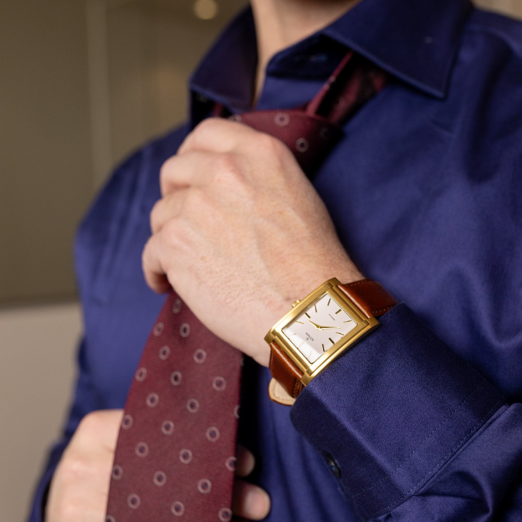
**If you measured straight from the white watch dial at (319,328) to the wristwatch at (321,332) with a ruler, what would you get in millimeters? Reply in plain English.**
The distance from the white watch dial at (319,328) to the wristwatch at (321,332) is 2 millimetres.

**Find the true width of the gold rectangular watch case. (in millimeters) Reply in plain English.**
The gold rectangular watch case measures 25 millimetres across.

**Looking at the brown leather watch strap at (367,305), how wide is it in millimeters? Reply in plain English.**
The brown leather watch strap at (367,305) is roughly 17 millimetres across.

